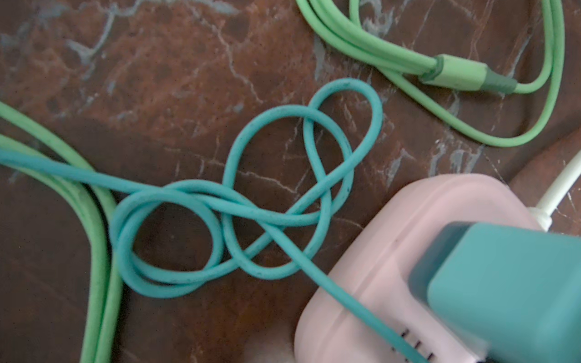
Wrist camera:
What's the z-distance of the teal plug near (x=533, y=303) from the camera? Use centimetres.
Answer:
around 5.0 centimetres
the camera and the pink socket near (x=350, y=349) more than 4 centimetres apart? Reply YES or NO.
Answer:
YES
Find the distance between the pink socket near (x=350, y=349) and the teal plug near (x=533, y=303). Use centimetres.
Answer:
around 5.2 centimetres
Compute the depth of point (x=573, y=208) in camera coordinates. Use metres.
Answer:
around 0.135 metres
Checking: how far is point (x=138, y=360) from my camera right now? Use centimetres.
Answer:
around 10.6 centimetres
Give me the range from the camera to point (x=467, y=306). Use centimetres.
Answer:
around 6.2 centimetres
